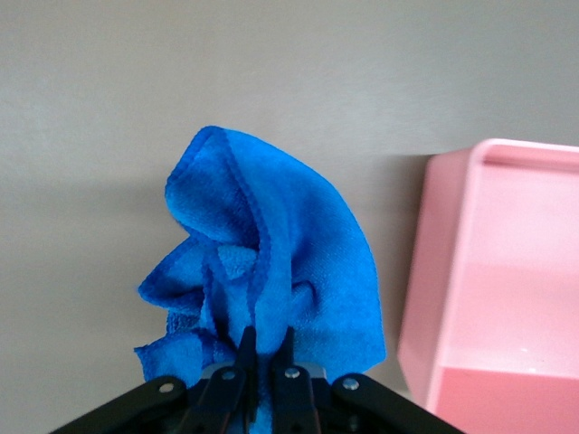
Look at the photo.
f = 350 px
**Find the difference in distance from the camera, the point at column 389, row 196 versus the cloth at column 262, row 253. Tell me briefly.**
About 184 mm.

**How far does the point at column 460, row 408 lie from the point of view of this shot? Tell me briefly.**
Depth: 319 mm.

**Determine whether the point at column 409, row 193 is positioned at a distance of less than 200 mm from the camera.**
no

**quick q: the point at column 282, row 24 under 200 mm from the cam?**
no

